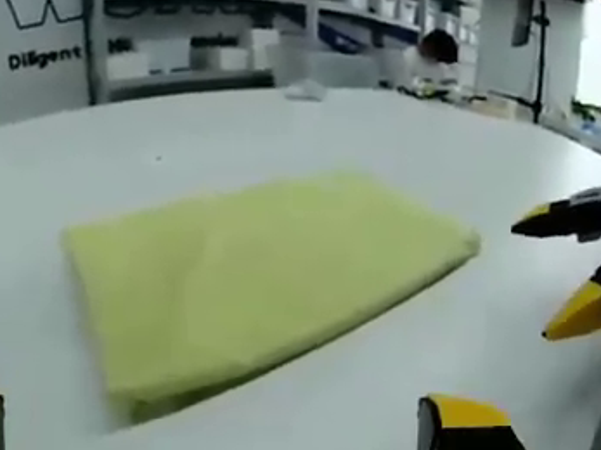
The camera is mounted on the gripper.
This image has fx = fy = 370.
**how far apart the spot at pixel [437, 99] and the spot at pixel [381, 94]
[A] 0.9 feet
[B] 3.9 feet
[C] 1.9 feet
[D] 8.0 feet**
A

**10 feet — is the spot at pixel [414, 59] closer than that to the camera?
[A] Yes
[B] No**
A

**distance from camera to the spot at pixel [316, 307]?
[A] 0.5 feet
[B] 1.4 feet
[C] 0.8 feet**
C

